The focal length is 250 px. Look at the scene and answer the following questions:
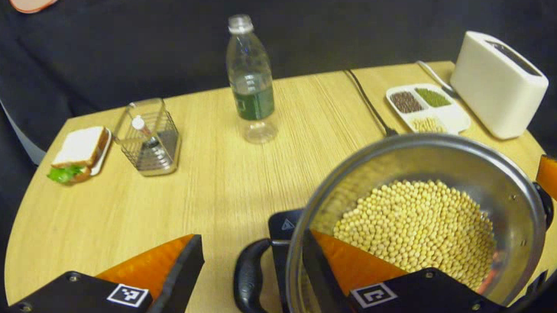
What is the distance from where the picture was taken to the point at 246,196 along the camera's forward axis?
32.0 cm

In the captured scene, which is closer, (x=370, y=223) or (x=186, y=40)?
(x=370, y=223)

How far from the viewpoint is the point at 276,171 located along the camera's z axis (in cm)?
34.4

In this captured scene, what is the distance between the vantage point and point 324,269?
0.353 ft

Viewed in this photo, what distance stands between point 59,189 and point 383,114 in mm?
638

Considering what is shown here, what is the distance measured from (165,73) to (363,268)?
0.546 metres

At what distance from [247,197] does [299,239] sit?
0.165 m

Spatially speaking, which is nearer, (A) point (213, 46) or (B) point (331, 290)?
(B) point (331, 290)

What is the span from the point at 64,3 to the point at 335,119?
2.044ft

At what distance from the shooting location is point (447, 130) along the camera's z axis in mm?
341

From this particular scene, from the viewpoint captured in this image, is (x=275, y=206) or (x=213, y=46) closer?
(x=275, y=206)

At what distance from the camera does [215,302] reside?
0.222 metres

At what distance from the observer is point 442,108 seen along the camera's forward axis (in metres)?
0.375

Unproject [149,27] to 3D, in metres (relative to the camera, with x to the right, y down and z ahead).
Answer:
(-0.258, -0.289, 0.371)

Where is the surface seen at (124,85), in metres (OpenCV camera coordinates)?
(-0.376, -0.186, 0.481)

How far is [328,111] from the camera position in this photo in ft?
1.386

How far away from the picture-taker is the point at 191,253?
123 millimetres
